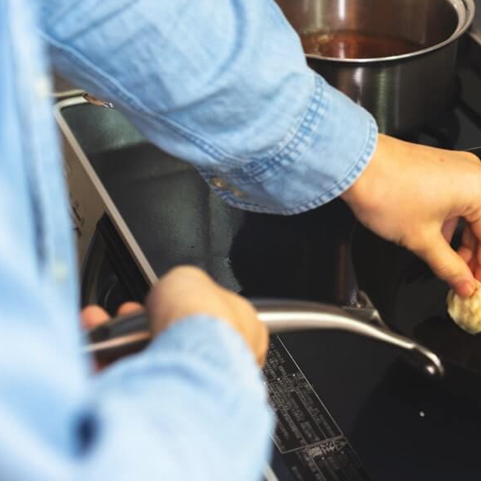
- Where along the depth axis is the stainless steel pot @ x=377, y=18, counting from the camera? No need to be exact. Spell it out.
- One thousand four hundred seventy millimetres
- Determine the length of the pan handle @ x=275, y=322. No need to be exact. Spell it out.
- One hundred eighty-five millimetres
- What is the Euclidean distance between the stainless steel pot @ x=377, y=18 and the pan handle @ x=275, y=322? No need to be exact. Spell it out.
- Five hundred sixty-four millimetres
